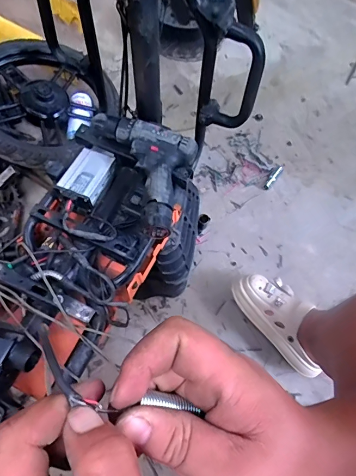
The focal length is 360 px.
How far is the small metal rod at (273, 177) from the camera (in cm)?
106.1
